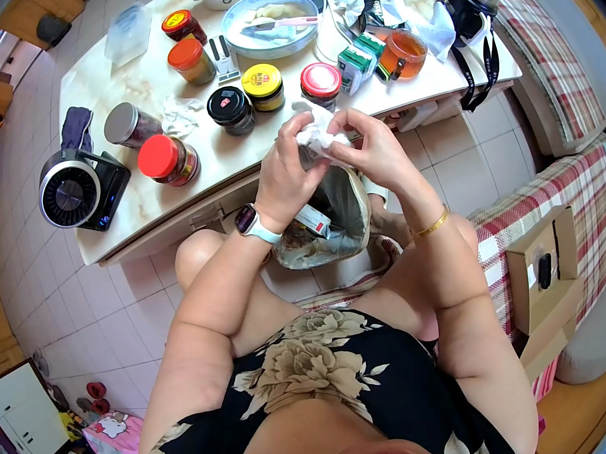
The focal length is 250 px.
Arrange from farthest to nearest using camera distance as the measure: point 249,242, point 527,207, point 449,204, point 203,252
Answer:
point 449,204
point 527,207
point 203,252
point 249,242

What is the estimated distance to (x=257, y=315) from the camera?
1.412 feet

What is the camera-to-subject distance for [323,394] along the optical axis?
0.23 metres

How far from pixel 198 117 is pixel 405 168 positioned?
40.3 cm

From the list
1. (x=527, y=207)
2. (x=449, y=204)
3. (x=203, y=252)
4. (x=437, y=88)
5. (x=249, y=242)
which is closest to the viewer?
(x=249, y=242)

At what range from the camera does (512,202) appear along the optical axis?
0.56m

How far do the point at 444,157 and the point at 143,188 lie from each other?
39.73 inches

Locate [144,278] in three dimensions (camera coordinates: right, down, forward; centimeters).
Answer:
(-67.6, 21.4, 88.9)

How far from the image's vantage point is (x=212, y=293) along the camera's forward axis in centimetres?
32.1

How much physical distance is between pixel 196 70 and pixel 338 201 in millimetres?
500

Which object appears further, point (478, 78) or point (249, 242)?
point (478, 78)

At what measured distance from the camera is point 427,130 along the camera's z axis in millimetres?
832

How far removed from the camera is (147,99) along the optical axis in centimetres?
43.9

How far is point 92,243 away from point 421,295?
2.422 feet

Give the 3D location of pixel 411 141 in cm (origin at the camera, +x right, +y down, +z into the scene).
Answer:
(41.0, -32.5, 83.5)

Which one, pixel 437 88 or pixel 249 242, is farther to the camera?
pixel 437 88

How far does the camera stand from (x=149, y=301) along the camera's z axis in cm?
90.0

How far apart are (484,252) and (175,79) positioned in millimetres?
845

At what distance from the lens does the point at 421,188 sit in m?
0.28

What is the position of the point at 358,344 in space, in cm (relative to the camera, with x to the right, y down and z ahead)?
(7.6, 15.6, 29.9)

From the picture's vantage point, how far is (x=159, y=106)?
44.2 centimetres

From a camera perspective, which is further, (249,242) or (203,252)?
(203,252)

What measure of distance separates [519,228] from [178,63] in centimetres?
89.1
